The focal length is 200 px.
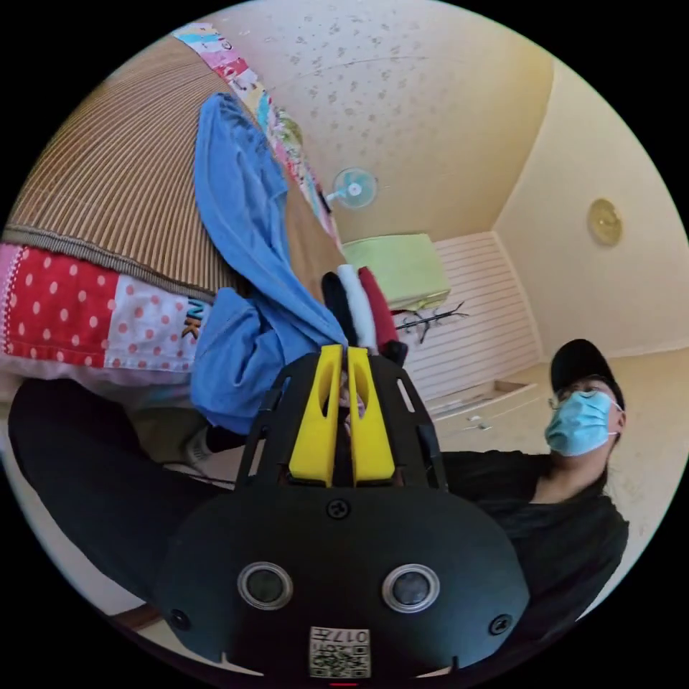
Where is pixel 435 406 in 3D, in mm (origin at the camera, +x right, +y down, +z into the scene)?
(1313, 832, 2810)

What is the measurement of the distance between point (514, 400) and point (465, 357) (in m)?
1.258

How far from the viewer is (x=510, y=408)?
1493mm

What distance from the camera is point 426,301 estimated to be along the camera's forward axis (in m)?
2.760

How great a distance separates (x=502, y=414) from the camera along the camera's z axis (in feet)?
4.787

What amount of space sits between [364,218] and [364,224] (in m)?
0.114

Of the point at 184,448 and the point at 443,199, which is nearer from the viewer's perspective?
the point at 184,448

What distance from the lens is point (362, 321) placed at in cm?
78.9

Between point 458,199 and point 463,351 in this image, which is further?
point 463,351

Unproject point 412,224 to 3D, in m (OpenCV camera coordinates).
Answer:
(0.939, -1.851, 2.526)

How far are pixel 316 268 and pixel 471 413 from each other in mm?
1950

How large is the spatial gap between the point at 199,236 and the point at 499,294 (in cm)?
379.5

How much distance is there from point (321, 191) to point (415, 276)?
167.1cm

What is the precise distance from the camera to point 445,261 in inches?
115.72

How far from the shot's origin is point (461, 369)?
2823 millimetres

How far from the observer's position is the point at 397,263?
104.25 inches

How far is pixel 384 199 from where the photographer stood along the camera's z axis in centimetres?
201.6

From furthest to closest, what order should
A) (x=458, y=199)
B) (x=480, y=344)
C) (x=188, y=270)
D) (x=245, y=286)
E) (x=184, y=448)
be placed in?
(x=480, y=344) > (x=458, y=199) > (x=184, y=448) > (x=245, y=286) > (x=188, y=270)

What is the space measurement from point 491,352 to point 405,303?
1.624 m

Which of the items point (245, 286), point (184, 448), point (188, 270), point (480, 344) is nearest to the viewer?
point (188, 270)

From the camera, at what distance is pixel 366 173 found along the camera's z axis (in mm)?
1376

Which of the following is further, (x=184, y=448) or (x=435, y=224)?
(x=435, y=224)

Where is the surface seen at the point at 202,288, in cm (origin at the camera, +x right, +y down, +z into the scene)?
(-18.7, -8.0, 21.3)
